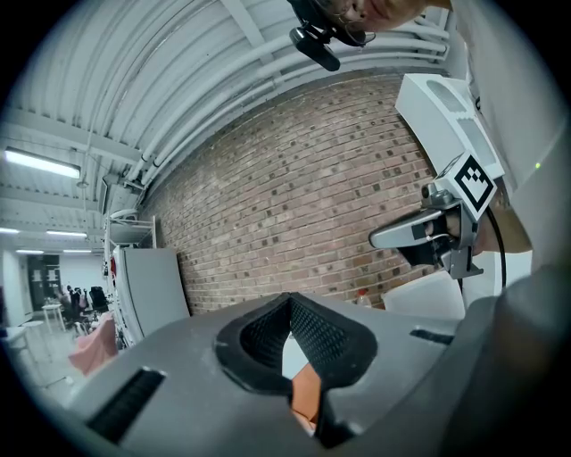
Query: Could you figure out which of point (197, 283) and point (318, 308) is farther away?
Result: point (197, 283)
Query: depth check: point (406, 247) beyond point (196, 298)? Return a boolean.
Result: false
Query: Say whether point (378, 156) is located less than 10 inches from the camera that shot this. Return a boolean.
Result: false
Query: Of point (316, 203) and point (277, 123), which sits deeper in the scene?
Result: point (277, 123)
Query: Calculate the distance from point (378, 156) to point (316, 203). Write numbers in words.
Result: nineteen inches
